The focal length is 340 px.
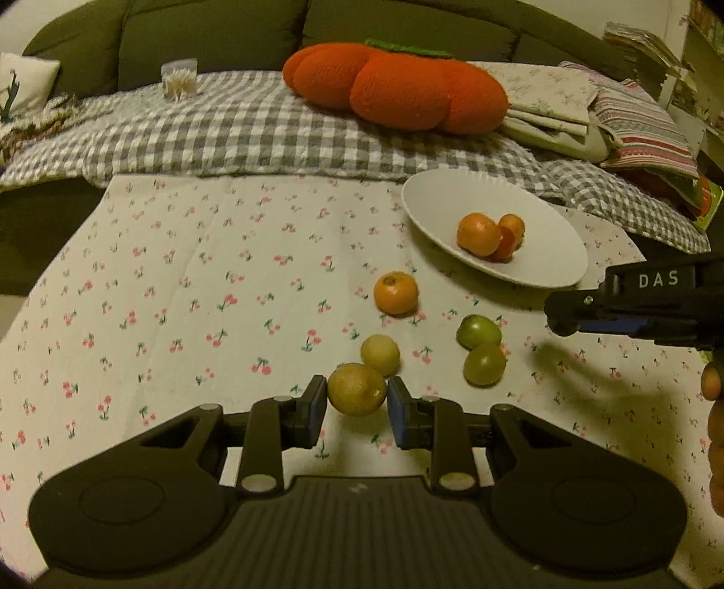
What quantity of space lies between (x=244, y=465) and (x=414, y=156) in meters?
0.429

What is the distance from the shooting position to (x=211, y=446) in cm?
7.7

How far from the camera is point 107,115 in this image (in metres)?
0.475

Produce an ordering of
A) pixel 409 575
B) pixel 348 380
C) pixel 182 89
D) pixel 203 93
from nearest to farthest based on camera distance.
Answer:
pixel 409 575 < pixel 348 380 < pixel 182 89 < pixel 203 93

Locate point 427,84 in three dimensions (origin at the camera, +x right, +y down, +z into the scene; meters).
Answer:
(0.090, -0.284, 0.362)

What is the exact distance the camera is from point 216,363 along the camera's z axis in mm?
219

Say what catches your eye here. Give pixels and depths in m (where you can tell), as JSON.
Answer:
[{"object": "small clear box", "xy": [179, 81]}, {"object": "orange pumpkin cushion", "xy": [398, 86], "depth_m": 0.355}, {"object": "yellow-green lemon-like fruit", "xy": [357, 395], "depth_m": 0.147}, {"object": "pale yellow fruit", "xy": [380, 354], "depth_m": 0.216}, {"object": "grey checked blanket", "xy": [203, 132], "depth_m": 0.376}]

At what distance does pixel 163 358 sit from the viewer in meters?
0.214

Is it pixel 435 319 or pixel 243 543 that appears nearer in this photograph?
pixel 243 543

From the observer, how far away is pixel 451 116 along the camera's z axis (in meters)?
0.392

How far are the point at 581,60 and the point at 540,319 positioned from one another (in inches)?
40.63

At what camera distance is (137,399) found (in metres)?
0.188

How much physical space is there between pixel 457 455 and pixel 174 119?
515 mm

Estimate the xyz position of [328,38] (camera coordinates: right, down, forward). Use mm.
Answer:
(-79, -712, 696)

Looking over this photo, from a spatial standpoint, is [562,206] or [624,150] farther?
[624,150]

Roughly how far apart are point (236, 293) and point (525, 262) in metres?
0.288

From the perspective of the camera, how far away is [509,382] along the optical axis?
233 mm

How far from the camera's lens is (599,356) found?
258mm
